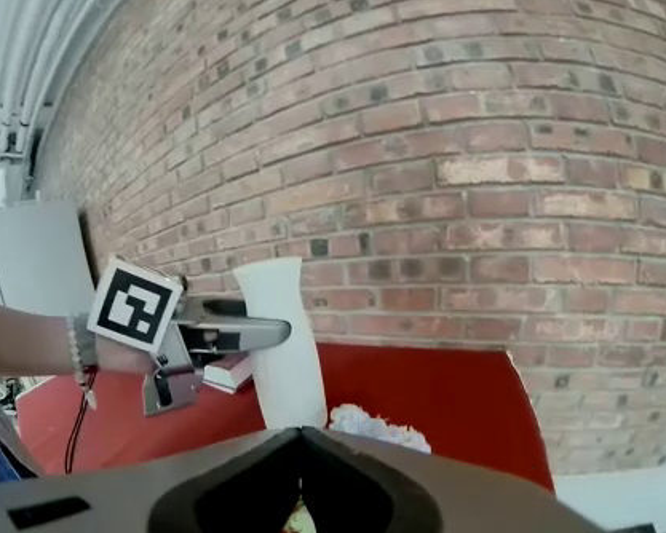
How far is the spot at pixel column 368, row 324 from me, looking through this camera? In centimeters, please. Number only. 52.7
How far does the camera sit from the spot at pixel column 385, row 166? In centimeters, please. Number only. 45.7
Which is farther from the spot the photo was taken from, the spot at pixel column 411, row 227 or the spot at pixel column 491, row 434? spot at pixel column 411, row 227
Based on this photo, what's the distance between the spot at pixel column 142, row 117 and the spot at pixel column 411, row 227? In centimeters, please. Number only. 96.3
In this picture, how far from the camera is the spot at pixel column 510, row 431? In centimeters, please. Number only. 24.0
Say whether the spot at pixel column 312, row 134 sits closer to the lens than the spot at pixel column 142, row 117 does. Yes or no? yes
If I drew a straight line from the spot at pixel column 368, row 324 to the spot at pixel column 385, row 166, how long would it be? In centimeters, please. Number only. 32.6
